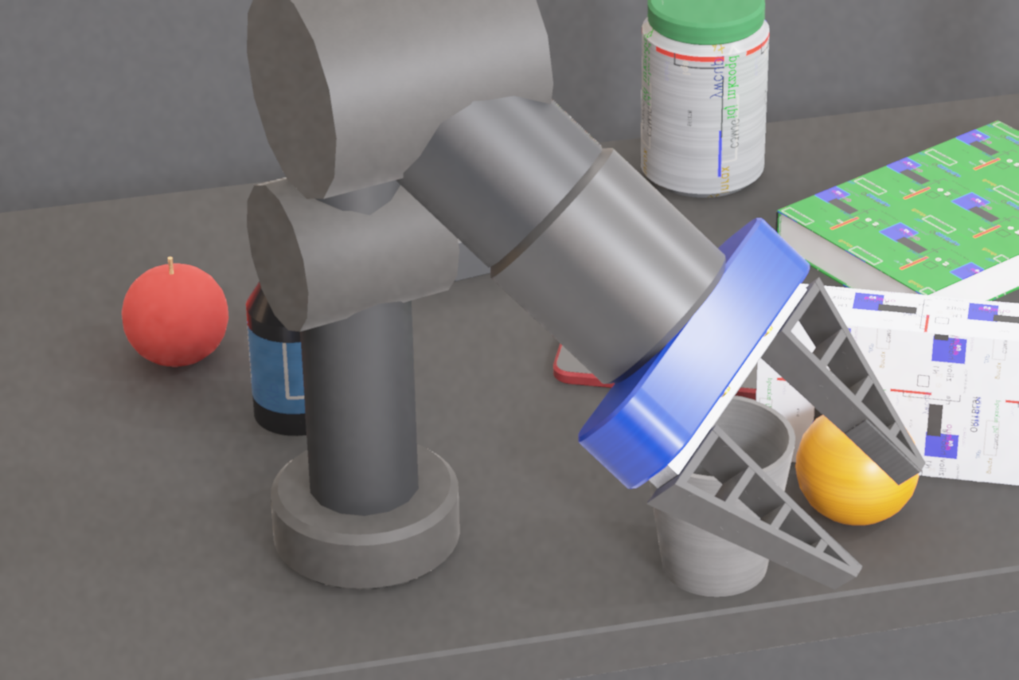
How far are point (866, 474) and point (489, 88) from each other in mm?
568

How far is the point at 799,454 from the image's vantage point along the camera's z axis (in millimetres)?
1494

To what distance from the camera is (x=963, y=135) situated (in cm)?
181.8

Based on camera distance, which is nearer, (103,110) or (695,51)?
(695,51)

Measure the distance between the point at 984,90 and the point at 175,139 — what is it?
2.004ft

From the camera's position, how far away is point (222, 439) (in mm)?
1581

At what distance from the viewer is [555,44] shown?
6.725 ft

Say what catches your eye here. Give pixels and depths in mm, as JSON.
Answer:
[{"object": "book", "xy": [920, 221], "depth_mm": 1726}]

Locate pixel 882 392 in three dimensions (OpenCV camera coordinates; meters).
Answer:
(0.133, 0.019, 1.019)

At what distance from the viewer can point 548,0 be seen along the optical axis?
2.030 meters

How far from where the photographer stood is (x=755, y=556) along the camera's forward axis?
1.444m

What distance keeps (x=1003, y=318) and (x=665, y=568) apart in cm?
22.5

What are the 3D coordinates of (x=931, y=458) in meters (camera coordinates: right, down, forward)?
(0.227, 0.064, 1.534)

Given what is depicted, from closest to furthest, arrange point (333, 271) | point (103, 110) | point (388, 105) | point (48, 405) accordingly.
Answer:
1. point (388, 105)
2. point (333, 271)
3. point (48, 405)
4. point (103, 110)

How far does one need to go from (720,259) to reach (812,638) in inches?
20.73

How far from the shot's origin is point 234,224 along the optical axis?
1786 millimetres

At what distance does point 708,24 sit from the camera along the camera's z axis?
174.0cm

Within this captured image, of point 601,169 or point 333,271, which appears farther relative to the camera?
point 333,271
